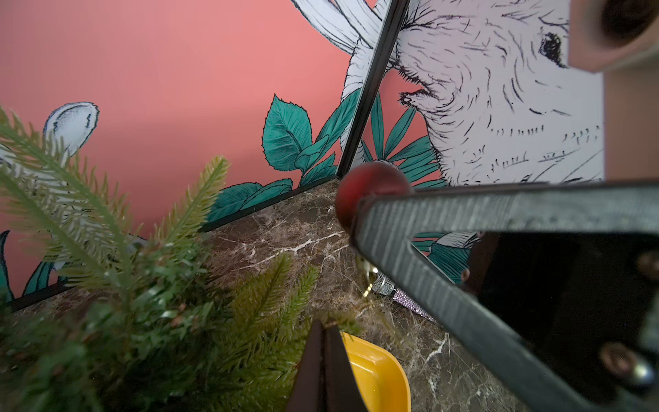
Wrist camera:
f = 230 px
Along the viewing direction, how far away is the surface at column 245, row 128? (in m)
about 0.489 m
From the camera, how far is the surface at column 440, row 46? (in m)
about 0.510 m
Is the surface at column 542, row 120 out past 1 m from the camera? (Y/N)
N
